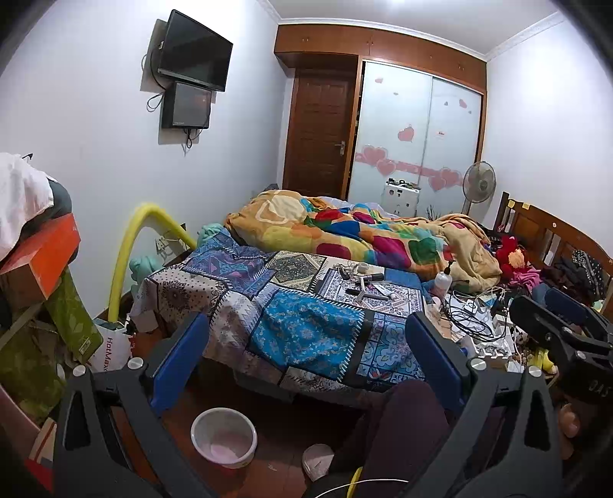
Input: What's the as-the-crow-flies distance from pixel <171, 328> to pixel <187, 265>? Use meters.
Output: 0.21 metres.
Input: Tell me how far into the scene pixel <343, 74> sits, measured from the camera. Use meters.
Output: 2.50 metres.
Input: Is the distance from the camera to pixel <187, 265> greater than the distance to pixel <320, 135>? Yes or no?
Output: No.
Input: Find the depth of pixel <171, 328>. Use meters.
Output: 0.61 metres.
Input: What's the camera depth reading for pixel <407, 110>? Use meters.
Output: 2.08 metres.
